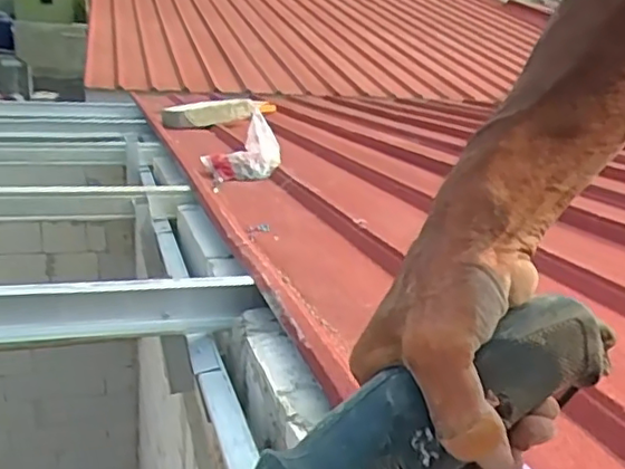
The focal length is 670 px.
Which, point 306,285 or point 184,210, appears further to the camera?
point 184,210

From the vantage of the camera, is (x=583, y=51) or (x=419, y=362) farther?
(x=583, y=51)

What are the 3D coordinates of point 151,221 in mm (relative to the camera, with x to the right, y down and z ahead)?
(-372, -30, 1524)

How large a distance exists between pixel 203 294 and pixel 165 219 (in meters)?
0.70

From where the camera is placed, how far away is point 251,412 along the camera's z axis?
86.8cm

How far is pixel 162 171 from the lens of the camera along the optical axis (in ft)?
7.55

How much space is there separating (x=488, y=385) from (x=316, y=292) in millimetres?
700

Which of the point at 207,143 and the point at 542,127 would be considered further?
the point at 207,143

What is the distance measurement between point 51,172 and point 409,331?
86.55 inches

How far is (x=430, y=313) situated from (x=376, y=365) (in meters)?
0.04

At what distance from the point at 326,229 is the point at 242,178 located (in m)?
0.50

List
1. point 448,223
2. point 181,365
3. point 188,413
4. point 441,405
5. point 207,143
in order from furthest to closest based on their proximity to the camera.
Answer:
point 207,143 > point 188,413 > point 181,365 > point 448,223 > point 441,405

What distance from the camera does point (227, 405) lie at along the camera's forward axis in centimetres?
79.1

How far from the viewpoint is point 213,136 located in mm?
2927

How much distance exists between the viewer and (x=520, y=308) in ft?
1.04

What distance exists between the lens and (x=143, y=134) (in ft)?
9.34

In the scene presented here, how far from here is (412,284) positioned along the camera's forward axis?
295mm

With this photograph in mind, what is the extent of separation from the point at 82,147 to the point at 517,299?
2249 mm

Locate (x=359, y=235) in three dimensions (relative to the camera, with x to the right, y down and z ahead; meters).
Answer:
(0.091, 0.001, 1.276)

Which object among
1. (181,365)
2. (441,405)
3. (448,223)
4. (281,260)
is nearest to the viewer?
(441,405)

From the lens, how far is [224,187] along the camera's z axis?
5.534 feet

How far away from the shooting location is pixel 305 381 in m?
0.75

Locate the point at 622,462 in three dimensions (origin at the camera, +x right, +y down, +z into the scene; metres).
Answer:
(0.281, 0.208, 0.614)
